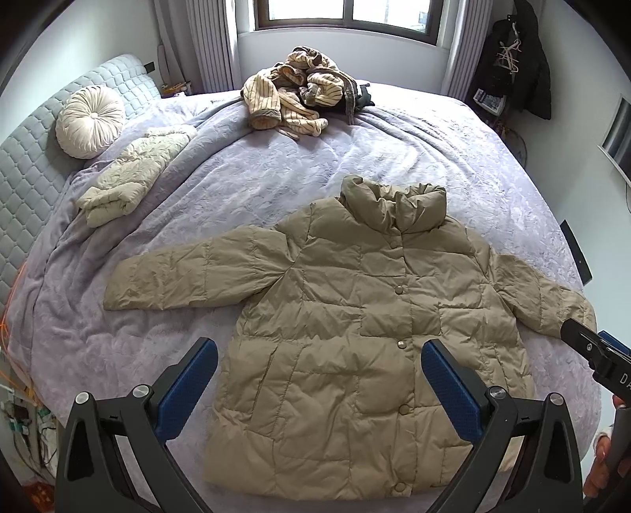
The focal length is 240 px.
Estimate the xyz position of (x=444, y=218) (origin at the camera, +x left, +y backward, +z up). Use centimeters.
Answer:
(-30.3, -50.7, 11.5)

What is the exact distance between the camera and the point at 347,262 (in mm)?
464

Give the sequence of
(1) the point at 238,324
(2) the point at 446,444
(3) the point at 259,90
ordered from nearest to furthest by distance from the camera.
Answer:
(2) the point at 446,444
(1) the point at 238,324
(3) the point at 259,90

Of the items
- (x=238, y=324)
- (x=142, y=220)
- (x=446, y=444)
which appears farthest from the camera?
(x=142, y=220)

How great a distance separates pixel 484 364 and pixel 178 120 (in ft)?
4.582

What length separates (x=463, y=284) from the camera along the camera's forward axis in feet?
1.434

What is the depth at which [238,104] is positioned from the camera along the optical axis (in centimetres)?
76.5

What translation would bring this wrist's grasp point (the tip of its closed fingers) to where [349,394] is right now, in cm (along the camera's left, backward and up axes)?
(-4.3, -15.0, -12.7)

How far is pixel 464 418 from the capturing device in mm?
66

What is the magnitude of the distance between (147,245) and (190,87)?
1.736 meters

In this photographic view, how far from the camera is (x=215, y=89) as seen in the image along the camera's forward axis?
4.475ft

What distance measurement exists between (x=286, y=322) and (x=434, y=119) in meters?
1.104

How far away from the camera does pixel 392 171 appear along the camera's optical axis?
0.647m

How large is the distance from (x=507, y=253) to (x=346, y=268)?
1.510 feet

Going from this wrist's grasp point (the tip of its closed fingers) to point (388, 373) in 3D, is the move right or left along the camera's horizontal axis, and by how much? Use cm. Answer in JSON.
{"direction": "right", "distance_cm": 9.7}

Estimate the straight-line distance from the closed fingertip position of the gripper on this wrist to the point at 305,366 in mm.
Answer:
198

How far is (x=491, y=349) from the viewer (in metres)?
0.357

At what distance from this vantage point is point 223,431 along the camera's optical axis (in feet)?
0.823

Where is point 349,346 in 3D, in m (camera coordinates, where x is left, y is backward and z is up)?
(-0.048, -0.339, -0.114)

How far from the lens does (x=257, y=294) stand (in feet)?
1.378

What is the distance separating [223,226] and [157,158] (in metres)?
0.332

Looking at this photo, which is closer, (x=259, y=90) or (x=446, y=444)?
(x=446, y=444)

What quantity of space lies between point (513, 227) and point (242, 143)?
2.940 ft

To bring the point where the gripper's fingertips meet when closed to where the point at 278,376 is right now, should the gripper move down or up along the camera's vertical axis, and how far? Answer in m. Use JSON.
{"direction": "down", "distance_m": 0.108}

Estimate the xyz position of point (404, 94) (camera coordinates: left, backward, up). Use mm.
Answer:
(-497, -1048, 978)

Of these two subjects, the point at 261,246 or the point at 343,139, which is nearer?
the point at 261,246

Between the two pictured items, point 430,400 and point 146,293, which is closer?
point 430,400
